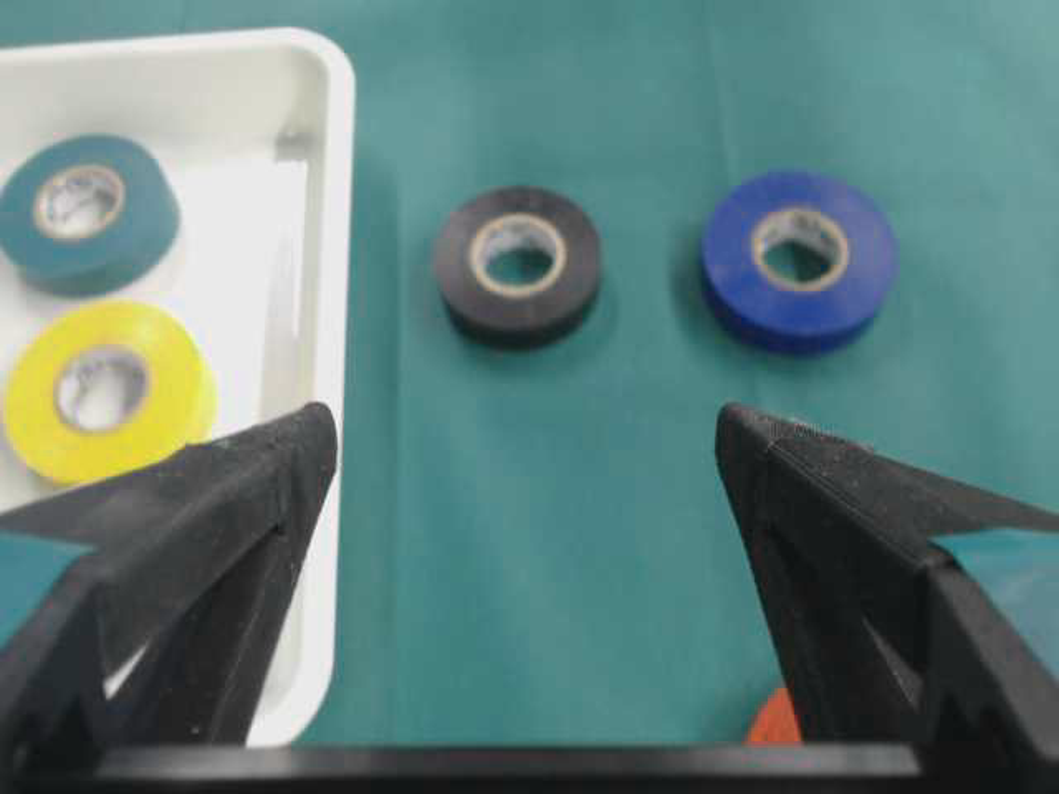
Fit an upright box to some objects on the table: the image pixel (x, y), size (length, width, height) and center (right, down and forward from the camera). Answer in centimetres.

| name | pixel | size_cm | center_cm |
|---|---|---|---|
| blue tape roll | [766, 310] | [7.4, 7.3, 1.9] | [10.5, -5.2, 42.1] |
| black tape roll | [492, 224] | [6.6, 6.4, 1.9] | [-0.4, -5.0, 42.5] |

